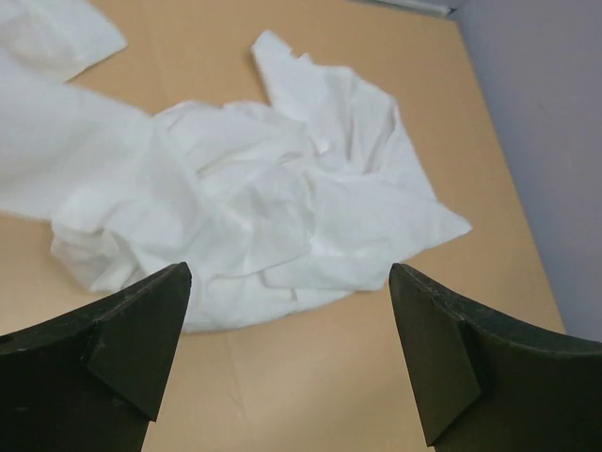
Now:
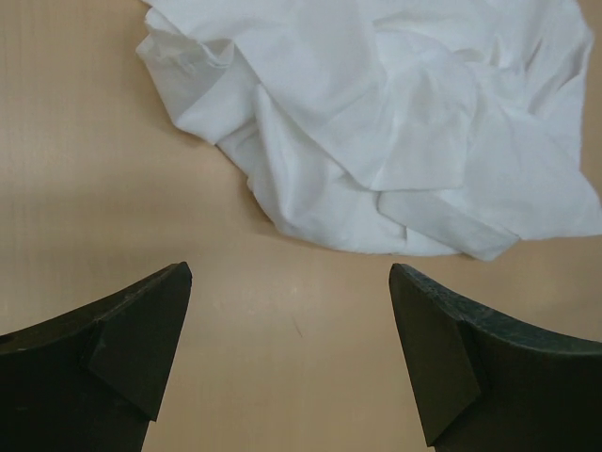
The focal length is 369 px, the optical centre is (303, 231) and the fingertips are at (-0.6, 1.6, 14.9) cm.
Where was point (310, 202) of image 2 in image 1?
[197, 303]
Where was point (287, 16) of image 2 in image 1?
[140, 194]
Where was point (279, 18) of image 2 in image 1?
[135, 197]
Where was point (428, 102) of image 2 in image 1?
[264, 204]
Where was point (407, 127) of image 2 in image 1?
[257, 225]
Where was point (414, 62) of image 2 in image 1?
[243, 183]
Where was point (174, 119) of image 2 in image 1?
[88, 288]
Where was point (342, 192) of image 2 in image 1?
[222, 286]
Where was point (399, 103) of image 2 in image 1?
[242, 214]
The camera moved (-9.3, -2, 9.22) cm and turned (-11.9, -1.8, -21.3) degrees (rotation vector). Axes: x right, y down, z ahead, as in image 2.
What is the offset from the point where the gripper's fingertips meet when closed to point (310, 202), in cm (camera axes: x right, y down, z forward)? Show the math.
Match in image 1: (197, 303)
Lens distortion: small
With the camera's turn undone = (197, 303) rotated by (11.9, 1.8, 21.3) degrees = (205, 187)
Parallax in x = 205 - 310 = -105 px
Pixels from centre = 205 - 303 = -98 px
Depth = (focal length · move right - pixels from centre · move ahead) / parallax = (369 · (-9.3) - (-98) · 9.22) / (-105) = (-3431.7 - (-903.56)) / (-105) = -2528.14 / (-105) = 24.1 cm
Right of the camera = (x - centre x) · depth / focal length = (310 - 303) · 24.1 / 369 = 0.5 cm
Down from the camera = (y - centre y) · depth / focal length = (202 - 231) · 24.1 / 369 = -1.9 cm
From the fingertips = (right, down, depth) - fingertips = (0.5, -1.9, 24.1) - (-0.6, 1.6, 14.9) = (1.1, -3.5, 9.2) cm
If I closed now, would that point be between the fingertips? no
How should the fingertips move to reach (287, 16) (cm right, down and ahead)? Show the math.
Match in image 1: (140, 194)
Lens distortion: small
With the camera's turn undone = (140, 194) rotated by (11.9, 1.8, 21.3) degrees = (184, 58)
Parallax in x = 184 - 287 = -103 px
Pixels from centre = 184 - 303 = -119 px
Depth = (focal length · move right - pixels from centre · move ahead) / parallax = (369 · (-9.3) - (-119) · 9.22) / (-103) = (-3431.7 - (-1097.18)) / (-103) = -2334.52 / (-103) = 22.7 cm
Right of the camera = (x - centre x) · depth / focal length = (287 - 303) · 22.7 / 369 = -1.0 cm
Down from the camera = (y - centre y) · depth / focal length = (16 - 231) · 22.7 / 369 = -13.2 cm
From the fingertips = (right, down, depth) - fingertips = (-1.0, -13.2, 22.7) - (-0.6, 1.6, 14.9) = (-0.4, -14.8, 7.8) cm
If I closed now, would that point be between the fingertips? no
